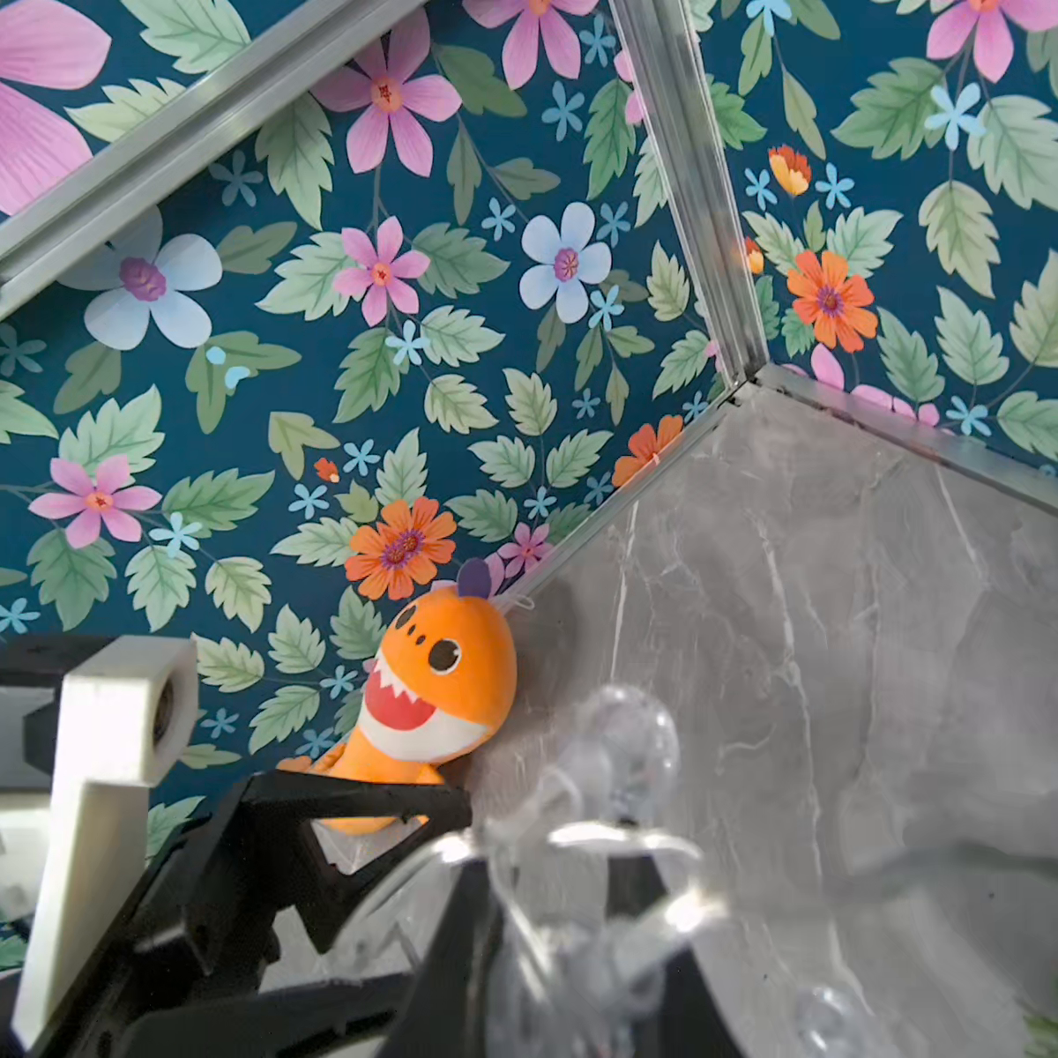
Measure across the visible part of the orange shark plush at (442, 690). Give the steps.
Physical span: about 10.1 cm
Edge pixels: (376, 654), (501, 723)
Span in the image = sqrt((501 - 376)^2 + (723 - 654)^2) = 143 px
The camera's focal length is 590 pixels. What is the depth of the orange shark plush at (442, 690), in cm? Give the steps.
Depth = focal length * physical span / span in the image = 590 * 10.1 / 143 = 41.7 cm
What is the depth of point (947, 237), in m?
0.359
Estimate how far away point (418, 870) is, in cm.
21.7
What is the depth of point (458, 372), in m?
0.495
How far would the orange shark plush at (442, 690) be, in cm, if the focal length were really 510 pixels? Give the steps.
Depth = focal length * physical span / span in the image = 510 * 10.1 / 143 = 36.0 cm
